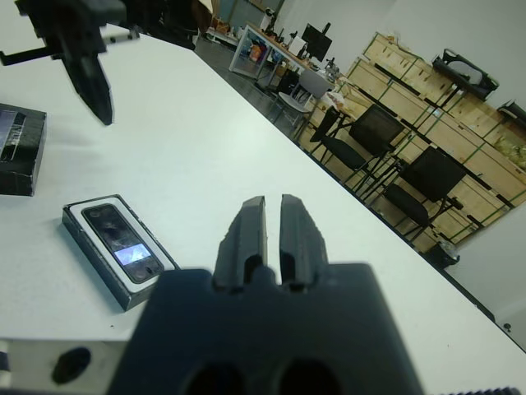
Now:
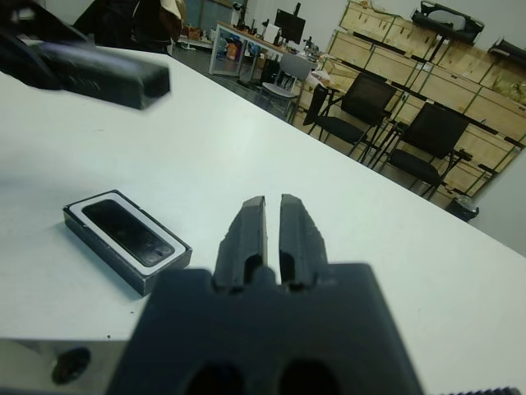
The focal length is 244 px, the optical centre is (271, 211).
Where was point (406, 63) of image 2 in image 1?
[418, 104]
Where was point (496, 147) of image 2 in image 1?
[487, 202]
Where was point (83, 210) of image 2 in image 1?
[83, 212]
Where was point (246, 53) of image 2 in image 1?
[269, 59]
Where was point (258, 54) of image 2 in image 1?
[280, 62]
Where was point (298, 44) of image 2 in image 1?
[321, 61]
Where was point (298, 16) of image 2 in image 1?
[326, 35]
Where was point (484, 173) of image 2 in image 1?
[471, 224]
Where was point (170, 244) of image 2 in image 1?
[160, 261]
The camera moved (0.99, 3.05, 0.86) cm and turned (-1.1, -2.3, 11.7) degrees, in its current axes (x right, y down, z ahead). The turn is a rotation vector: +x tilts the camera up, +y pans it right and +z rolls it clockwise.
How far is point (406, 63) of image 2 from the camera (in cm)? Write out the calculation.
Same point in image 1: (418, 104)
Lens distortion: small
Without the rotation = (418, 104) rotated by (1.1, 2.3, -11.7) degrees = (407, 66)
Parallax in y = 66 - 63 = 3 px, too small to triangulate
Depth: about 232.6 cm
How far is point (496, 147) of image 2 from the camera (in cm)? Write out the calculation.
Same point in image 1: (487, 202)
Lens distortion: small
Without the rotation = (487, 202) rotated by (1.1, 2.3, -11.7) degrees = (499, 151)
Parallax in y = 151 - 147 = 4 px, too small to triangulate
Depth: about 205.9 cm
